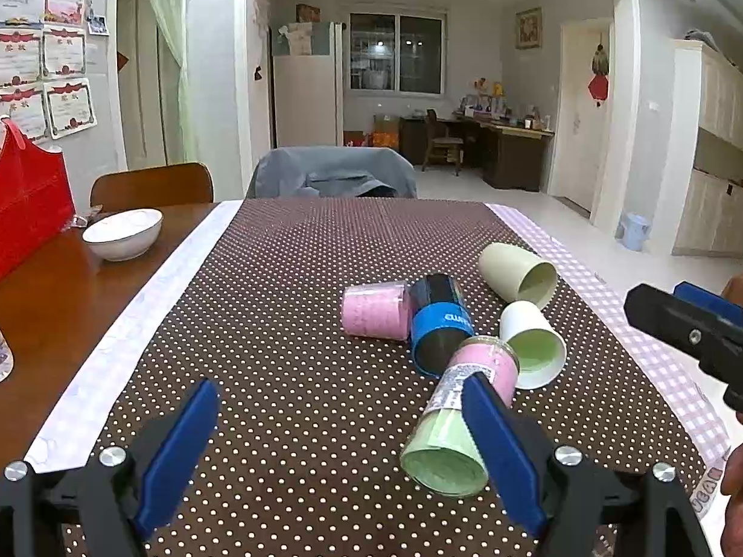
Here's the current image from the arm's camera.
1. Which sits closer to the camera, the white bowl or the pink cup at pixel column 372, row 309, in this frame? Tell me briefly.
The pink cup, by the look of it.
2. Determine the physical width of the pink cup at pixel column 372, row 309. Use m. Tell me briefly.
Looks like 0.071 meters.
